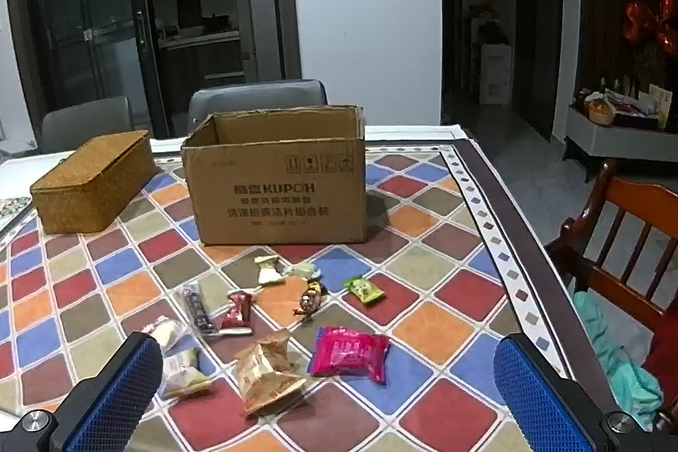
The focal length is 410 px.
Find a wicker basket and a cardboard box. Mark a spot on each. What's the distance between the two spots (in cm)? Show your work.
Wicker basket: pixel (80, 196), depth ~ 58.1 cm
Cardboard box: pixel (269, 175), depth ~ 49.4 cm
Difference across the image ~ 34.0 cm
Depth difference = 58.1 - 49.4 = 8.7 cm
Total distance = sqrt(difference across the image**2 + depth difference**2) = sqrt(34.0**2 + 8.7**2) = 35.1 cm
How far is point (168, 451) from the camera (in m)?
0.287
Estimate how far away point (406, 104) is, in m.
1.674
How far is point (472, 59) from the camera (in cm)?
352.0
